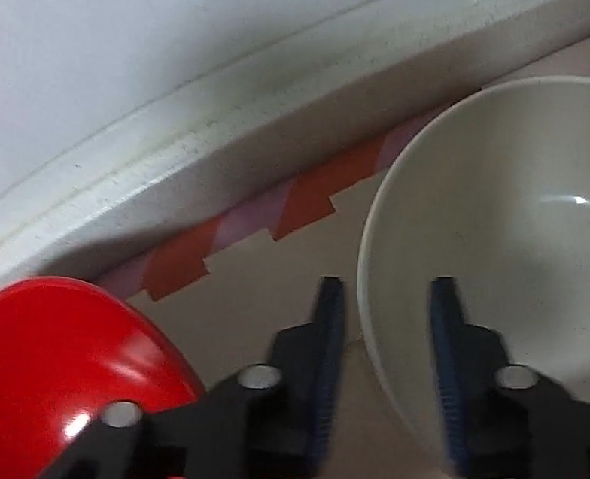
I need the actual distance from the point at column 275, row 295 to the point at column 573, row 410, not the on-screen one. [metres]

0.111m

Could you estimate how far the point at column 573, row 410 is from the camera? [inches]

2.6in

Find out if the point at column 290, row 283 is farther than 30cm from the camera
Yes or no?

No

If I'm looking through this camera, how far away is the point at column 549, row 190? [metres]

0.139m

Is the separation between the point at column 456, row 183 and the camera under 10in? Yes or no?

Yes

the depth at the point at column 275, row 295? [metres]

0.162m

